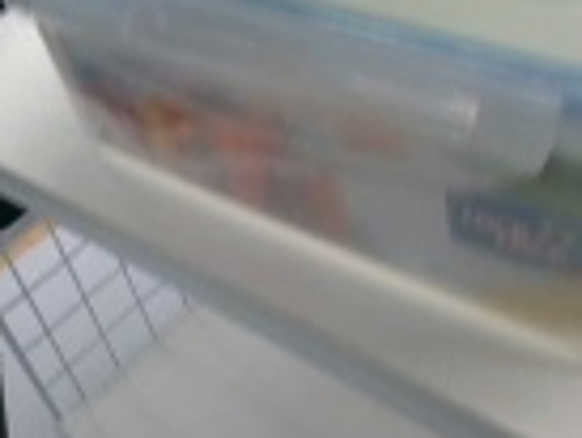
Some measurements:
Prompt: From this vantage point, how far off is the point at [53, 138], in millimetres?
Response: 291mm.

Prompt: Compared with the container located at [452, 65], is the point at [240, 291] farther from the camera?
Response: Yes.

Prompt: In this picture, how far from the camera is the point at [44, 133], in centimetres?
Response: 29.4cm.

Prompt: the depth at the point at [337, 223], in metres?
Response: 0.208m.

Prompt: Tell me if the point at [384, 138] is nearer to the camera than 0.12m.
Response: No.

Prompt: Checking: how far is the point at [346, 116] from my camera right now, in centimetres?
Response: 17.5cm.

